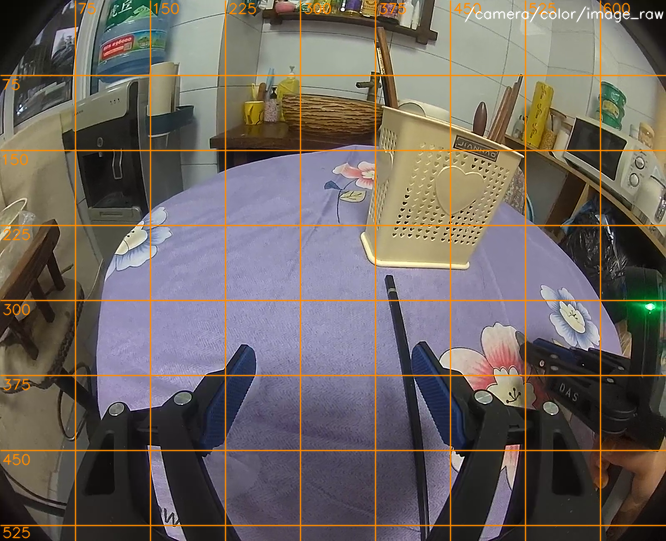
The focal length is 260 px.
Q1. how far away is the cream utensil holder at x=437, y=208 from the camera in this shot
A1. 0.224 metres.

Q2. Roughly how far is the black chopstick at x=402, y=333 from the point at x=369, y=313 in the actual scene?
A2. About 0.032 metres apart.

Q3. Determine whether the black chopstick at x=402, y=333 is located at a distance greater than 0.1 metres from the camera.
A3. Yes.

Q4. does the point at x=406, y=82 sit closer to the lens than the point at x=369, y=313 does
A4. No.

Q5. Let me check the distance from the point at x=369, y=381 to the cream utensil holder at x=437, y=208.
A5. Estimated: 0.168 metres.

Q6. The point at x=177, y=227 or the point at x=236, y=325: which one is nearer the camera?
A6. The point at x=236, y=325 is nearer the lens.

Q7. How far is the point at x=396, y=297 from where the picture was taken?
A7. Approximately 0.226 metres.

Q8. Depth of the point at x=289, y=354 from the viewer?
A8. Roughly 0.175 metres from the viewpoint.

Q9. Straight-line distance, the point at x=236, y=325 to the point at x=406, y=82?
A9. They're about 1.249 metres apart.

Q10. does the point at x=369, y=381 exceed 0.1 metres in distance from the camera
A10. Yes.

